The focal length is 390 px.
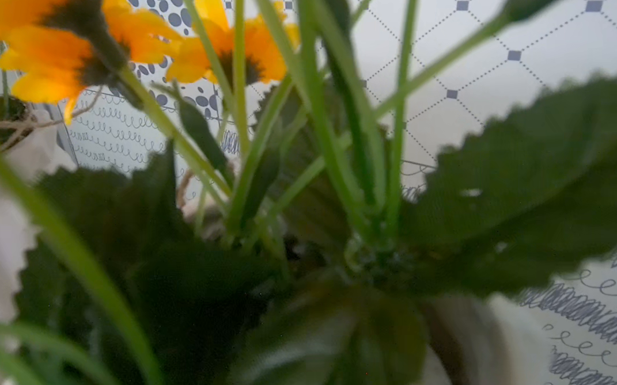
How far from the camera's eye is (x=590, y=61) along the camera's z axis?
0.23m

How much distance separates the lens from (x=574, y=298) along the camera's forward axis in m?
0.30

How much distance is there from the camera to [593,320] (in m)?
0.30

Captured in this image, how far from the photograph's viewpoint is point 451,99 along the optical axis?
28.4cm

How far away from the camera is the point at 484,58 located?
261mm
